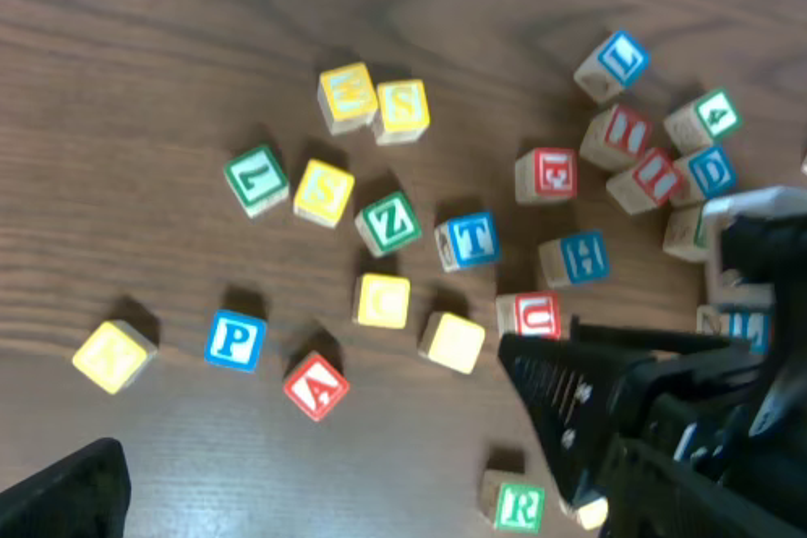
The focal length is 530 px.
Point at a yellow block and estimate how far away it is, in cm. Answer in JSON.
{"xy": [383, 302], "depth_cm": 32.6}
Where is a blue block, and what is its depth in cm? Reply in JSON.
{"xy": [235, 334], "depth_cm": 31.2}
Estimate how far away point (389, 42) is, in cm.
36.7
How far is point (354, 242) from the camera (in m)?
0.356
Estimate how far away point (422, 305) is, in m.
0.361
